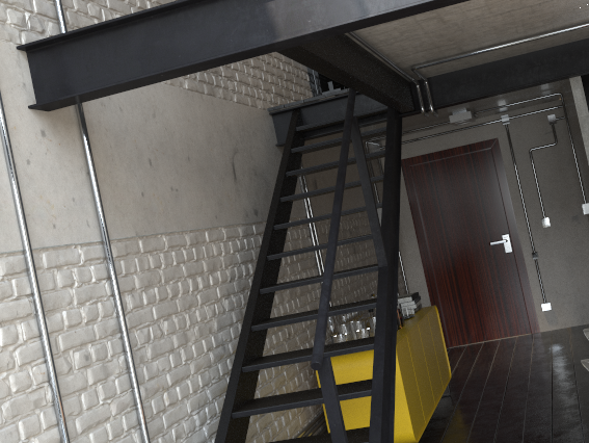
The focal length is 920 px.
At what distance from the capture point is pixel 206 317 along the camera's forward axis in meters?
4.72

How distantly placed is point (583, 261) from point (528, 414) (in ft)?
12.7

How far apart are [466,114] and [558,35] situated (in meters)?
3.28

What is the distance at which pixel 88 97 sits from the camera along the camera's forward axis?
350cm

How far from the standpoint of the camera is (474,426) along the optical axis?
6557 millimetres

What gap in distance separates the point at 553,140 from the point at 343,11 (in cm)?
736

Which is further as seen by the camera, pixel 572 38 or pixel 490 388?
pixel 490 388

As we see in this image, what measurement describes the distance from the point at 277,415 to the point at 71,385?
7.40 feet

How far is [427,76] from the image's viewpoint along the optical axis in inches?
247

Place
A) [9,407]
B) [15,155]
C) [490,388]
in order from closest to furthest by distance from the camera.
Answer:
[9,407]
[15,155]
[490,388]

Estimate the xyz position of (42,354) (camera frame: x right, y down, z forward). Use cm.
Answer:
(-88, 46, 326)

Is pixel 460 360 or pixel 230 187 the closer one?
pixel 230 187

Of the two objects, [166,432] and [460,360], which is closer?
[166,432]

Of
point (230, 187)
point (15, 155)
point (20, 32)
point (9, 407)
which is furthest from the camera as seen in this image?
point (230, 187)

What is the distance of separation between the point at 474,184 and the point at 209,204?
5.84 m

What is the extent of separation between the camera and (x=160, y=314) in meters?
4.22

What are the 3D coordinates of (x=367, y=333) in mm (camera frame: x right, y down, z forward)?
(482, 737, 6078)

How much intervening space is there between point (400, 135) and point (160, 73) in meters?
3.03

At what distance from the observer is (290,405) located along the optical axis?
412 cm

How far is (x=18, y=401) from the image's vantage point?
3.07 meters

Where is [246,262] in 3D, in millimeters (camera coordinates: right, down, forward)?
(-284, 244, 5514)

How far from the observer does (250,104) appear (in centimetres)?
622

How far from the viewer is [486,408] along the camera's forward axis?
23.1 feet
